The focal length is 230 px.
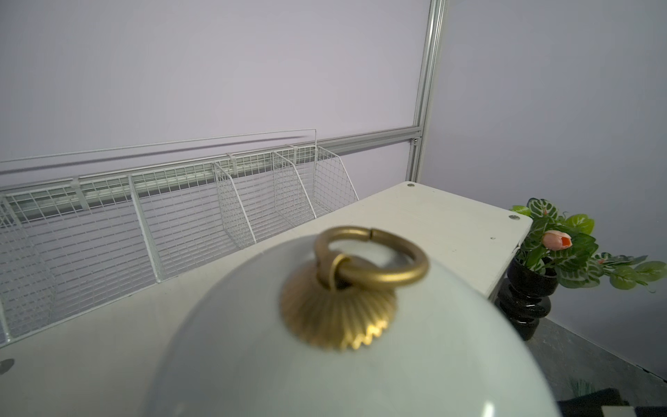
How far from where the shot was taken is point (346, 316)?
0.068 meters

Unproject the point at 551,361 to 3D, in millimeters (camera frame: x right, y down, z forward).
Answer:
(465, 316, 506)

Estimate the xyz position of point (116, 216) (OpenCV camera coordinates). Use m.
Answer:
(-0.340, 0.016, 0.361)

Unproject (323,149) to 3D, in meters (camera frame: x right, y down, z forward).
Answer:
(-0.030, -0.118, 0.528)

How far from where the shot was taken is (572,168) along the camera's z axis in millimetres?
552

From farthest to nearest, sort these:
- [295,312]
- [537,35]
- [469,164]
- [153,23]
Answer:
[469,164] > [537,35] > [153,23] > [295,312]

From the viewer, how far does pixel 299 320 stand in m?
0.068

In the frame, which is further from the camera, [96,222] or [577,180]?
[577,180]

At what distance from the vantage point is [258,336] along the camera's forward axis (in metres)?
0.068

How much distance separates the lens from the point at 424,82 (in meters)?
0.726

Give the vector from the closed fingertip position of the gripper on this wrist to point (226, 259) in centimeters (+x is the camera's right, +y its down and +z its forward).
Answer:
(-11.0, 0.0, 13.8)

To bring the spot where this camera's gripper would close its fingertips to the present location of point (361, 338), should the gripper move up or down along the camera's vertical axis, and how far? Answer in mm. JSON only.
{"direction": "up", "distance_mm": 17}

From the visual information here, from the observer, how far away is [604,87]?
486 millimetres

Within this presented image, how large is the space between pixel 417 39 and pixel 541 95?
0.341 m

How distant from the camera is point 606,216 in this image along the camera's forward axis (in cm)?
53.0

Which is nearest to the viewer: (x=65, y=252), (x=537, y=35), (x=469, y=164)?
(x=65, y=252)

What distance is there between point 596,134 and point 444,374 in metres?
0.725

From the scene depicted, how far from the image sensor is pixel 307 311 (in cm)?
7.0

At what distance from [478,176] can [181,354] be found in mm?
805

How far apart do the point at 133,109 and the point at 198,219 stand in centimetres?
18.7

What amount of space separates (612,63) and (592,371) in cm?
59.5

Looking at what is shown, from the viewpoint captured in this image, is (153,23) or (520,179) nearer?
(153,23)

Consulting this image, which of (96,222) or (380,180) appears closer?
(96,222)

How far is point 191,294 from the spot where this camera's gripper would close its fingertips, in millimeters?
157

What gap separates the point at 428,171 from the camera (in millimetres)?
825

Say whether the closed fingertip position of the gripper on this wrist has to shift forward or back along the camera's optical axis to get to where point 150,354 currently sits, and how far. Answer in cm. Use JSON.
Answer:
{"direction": "forward", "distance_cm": 5.4}

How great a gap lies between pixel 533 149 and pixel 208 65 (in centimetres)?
74.5
